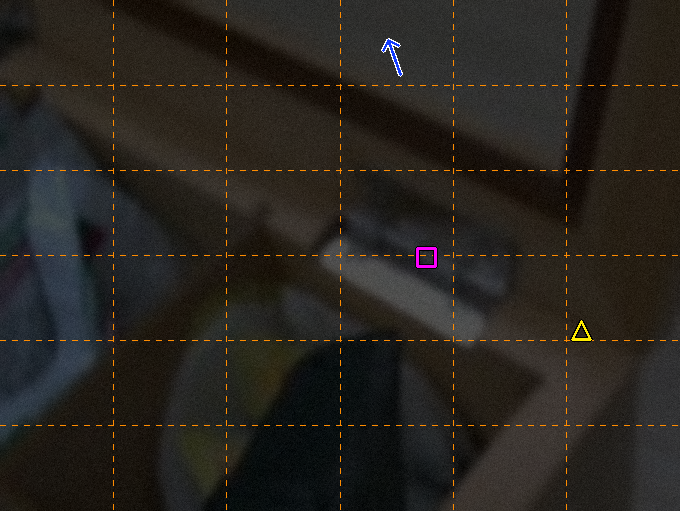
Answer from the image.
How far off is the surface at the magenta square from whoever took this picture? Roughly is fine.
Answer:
Around 20 cm
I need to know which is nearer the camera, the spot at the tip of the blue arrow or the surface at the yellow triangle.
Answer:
The surface at the yellow triangle
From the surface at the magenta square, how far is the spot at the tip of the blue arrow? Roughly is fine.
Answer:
Around 17 cm
